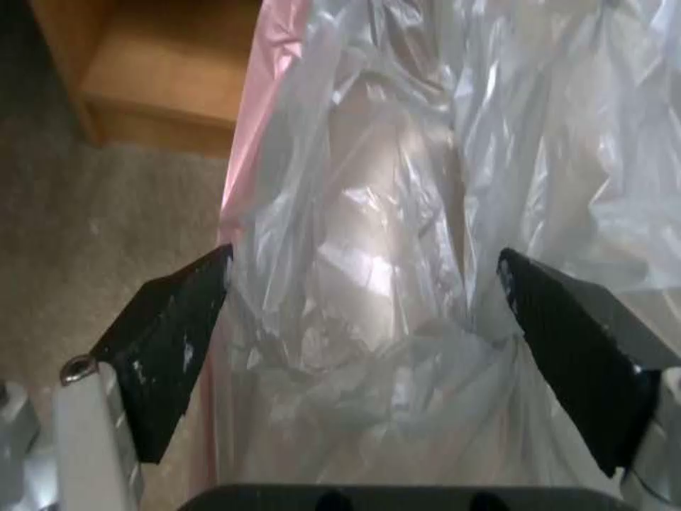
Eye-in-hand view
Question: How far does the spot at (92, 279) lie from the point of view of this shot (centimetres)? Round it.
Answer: 37 centimetres from the camera.

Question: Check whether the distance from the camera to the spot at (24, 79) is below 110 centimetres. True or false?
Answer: True

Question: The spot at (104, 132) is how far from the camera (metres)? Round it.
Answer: I'd estimate 0.42 metres.

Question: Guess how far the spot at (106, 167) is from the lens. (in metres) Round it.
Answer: It's roughly 0.42 metres from the lens.

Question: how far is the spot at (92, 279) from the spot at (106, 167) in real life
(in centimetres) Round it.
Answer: Around 11 centimetres, point to point.

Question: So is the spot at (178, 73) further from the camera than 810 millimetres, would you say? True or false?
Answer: False

